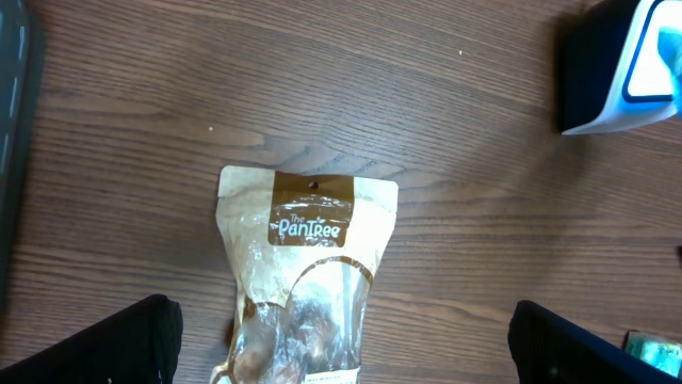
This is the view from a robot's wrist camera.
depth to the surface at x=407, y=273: 33.6 cm
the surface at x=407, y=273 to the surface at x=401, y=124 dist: 14.3 cm
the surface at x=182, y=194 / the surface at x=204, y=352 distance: 13.9 cm
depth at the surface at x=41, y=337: 27.1 cm
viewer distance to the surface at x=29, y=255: 26.5 cm
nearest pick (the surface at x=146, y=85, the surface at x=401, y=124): the surface at x=146, y=85
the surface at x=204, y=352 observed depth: 30.0 cm
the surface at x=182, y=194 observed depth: 28.6 cm
